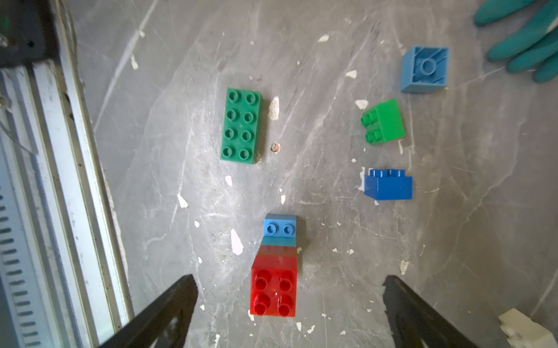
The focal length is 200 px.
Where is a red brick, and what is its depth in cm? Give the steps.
Position in the image: (273, 292)
Edges: (250, 284), (296, 287)
Span in the image = √((296 - 250)² + (287 - 284)²) = 46 px
True span ≈ 3.0 cm
Depth = focal length · true span / span in the image = 200 · 3.0 / 46 = 13.0 cm
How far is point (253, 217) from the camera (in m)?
0.209
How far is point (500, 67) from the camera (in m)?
0.194
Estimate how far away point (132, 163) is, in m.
0.207
